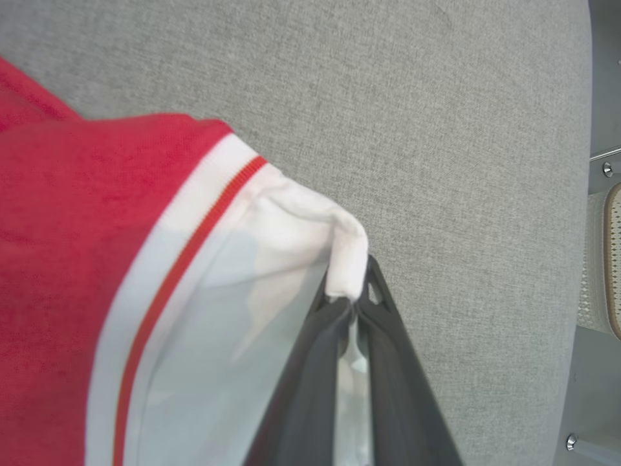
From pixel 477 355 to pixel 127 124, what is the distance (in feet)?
0.62

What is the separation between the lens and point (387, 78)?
0.15 metres

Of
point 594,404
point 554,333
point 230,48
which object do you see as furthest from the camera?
point 594,404

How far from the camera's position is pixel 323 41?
0.14 meters

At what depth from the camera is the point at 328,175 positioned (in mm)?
137

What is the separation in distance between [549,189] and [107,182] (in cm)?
23.0

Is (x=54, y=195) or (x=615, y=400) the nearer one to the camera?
(x=54, y=195)

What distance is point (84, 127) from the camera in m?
0.11

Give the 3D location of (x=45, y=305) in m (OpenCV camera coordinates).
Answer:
(-0.086, 0.023, 0.108)

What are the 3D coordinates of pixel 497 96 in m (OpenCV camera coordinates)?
(0.108, -0.080, 0.172)

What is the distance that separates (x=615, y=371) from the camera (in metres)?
0.73

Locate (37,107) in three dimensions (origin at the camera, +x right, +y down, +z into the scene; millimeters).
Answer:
(-90, -41, 109)

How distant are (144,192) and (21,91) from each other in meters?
0.05

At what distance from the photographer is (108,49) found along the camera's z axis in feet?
0.38

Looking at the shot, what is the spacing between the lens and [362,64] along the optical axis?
145mm

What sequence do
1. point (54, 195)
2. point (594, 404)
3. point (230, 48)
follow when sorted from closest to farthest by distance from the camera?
point (54, 195), point (230, 48), point (594, 404)

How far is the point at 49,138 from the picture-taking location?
0.352ft

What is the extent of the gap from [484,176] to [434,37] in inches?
3.10

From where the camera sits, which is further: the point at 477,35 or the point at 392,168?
the point at 477,35

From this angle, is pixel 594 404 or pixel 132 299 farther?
pixel 594 404

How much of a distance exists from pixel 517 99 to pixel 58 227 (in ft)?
0.76

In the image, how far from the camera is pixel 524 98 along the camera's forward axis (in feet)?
0.59
